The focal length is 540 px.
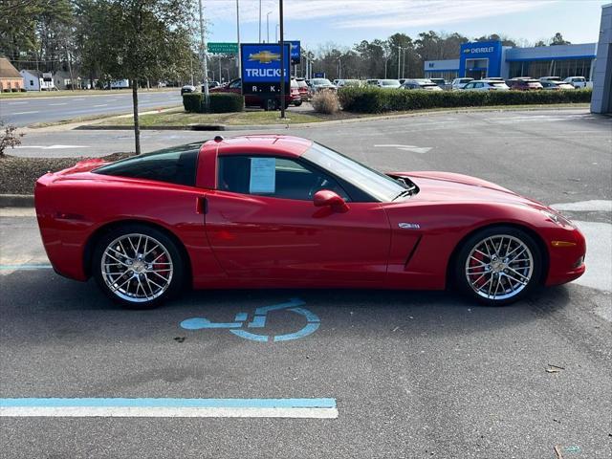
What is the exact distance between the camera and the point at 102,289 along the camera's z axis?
4.45 meters

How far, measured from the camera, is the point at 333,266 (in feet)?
14.2

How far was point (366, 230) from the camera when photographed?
14.0ft

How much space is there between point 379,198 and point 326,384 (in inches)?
66.3

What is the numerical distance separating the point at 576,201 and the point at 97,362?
7.60m

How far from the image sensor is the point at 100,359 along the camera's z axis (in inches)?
145

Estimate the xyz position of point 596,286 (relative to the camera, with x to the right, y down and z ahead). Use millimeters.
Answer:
(2647, 519, 4965)

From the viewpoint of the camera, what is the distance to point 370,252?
430cm

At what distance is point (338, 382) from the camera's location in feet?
11.1

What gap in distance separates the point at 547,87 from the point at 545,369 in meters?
43.3

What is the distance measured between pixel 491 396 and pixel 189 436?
174cm

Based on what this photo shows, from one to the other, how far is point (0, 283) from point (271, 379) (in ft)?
10.5

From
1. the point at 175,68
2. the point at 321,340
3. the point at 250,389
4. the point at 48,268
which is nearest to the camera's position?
the point at 250,389

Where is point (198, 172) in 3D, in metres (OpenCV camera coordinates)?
(-0.88, -0.47, 4.47)

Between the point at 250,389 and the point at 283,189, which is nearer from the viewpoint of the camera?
the point at 250,389

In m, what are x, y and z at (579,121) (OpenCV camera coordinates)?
(11.46, -4.50, 22.77)

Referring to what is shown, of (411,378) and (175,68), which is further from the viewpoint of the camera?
(175,68)

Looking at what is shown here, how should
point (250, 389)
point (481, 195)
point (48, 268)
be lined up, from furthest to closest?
point (48, 268) > point (481, 195) > point (250, 389)

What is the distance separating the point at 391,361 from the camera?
142 inches

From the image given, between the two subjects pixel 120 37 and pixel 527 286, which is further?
pixel 120 37

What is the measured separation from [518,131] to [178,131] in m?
12.5

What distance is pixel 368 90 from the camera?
27406mm

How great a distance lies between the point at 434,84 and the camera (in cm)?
4447
